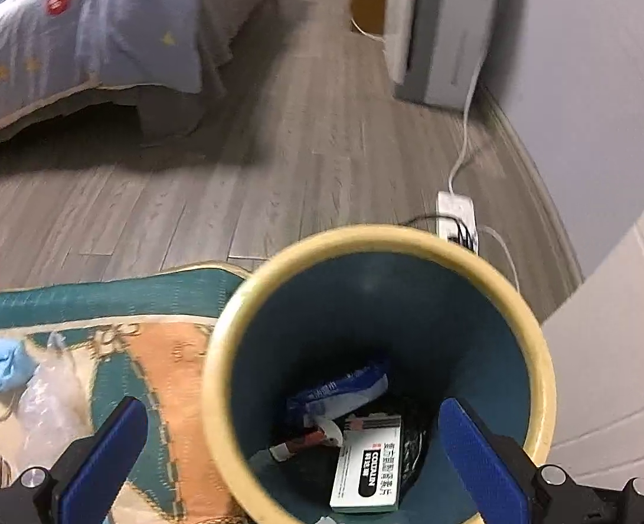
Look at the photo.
depth from camera for the trash bin near (x=543, y=364)
Answer in mm.
234
depth from camera for the small crumpled white-and-red scrap near (x=310, y=438)
Answer in mm.
353
depth from camera for the spot at pixel (x=513, y=323)
Answer in mm.
263
depth from camera for the spot at pixel (x=502, y=426)
Answer in mm.
253
